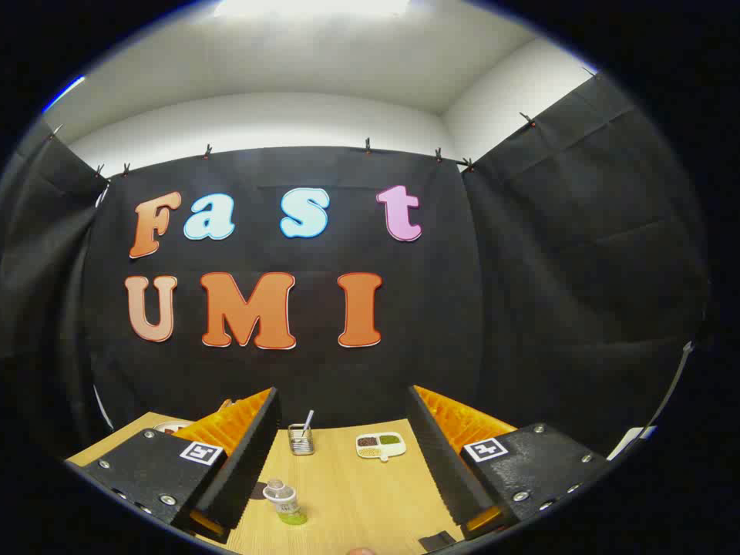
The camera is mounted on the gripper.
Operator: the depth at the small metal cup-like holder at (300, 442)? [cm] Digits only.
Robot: 61.1
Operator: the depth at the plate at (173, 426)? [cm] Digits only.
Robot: 55.5
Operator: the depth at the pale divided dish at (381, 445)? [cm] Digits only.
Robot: 62.3
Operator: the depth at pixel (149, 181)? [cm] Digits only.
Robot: 81.2
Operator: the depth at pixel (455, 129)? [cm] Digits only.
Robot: 152.7
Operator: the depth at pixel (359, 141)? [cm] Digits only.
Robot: 128.7
